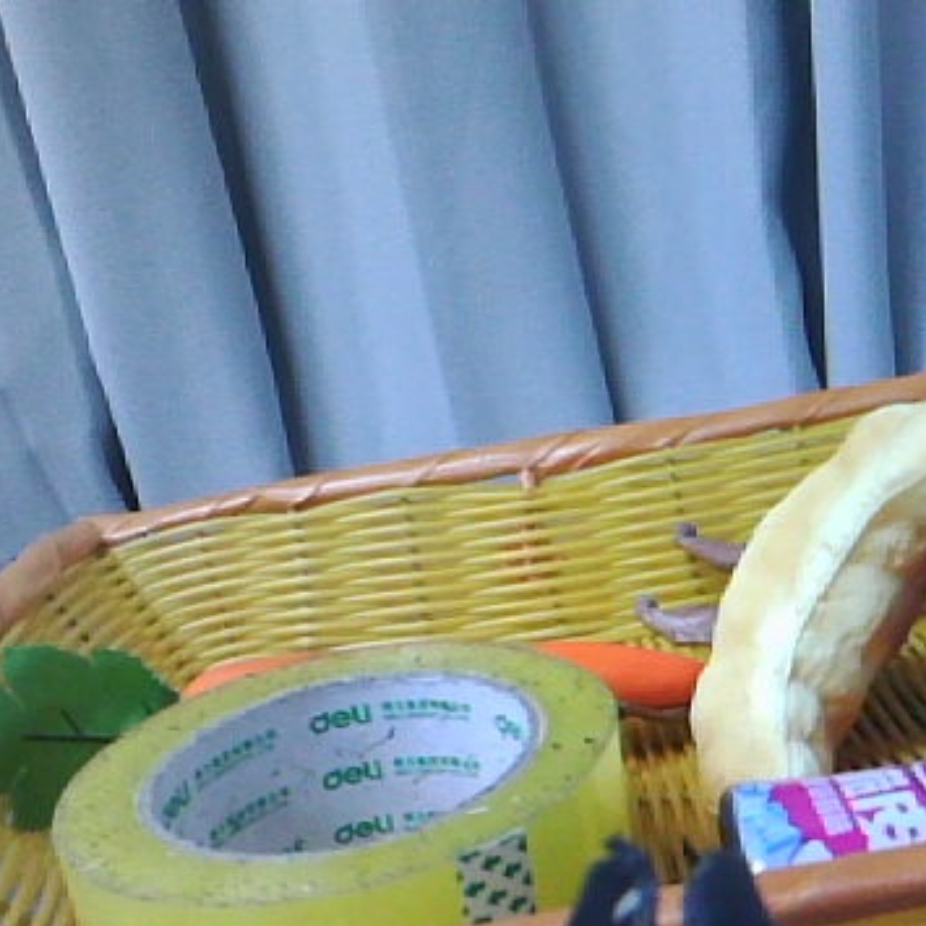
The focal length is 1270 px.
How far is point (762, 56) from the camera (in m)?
0.577
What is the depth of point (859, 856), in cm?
17.4
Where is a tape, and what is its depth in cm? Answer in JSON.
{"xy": [395, 789], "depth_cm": 31.1}
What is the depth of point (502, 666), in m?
0.295
